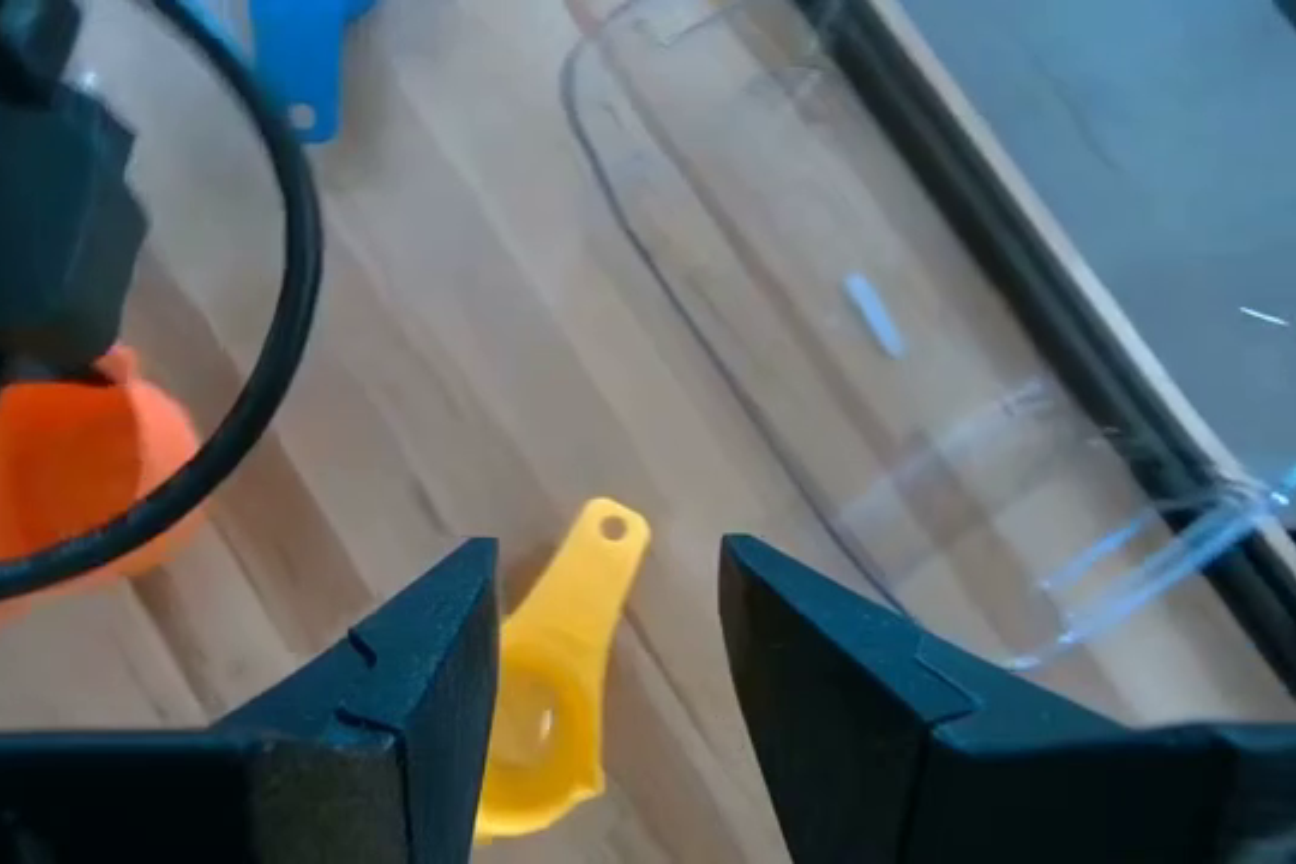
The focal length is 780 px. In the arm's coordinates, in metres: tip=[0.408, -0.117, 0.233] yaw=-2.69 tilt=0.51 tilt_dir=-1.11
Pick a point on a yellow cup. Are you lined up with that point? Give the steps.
Yellow cup: pixel (543, 776)
Going straight down, the gripper lands at: (576, 557)
Error right in the picture ≈ -0.013 m
Error up in the picture ≈ -0.089 m
Picture right, in the arm's axes = (cos(yaw), sin(yaw)) = (cos(-2.69), sin(-2.69)) = (-0.900, -0.436)
Picture up, in the arm's axes = (-sin(yaw), cos(yaw)) = (0.436, -0.900)
Move = error right × picture right + error up × picture up = -0.013 × (-0.900, -0.436) + (-0.089) × (0.436, -0.900) = (-0.027, 0.086) m
New position = tip + move = (0.408, -0.117) + (-0.027, 0.086) = (0.381, -0.031) m
Distance to move = √((-0.027)² + 0.086²) = 0.090 m
Lined up (within 0.02 m)? 0.090 ≥ 0.02, so no
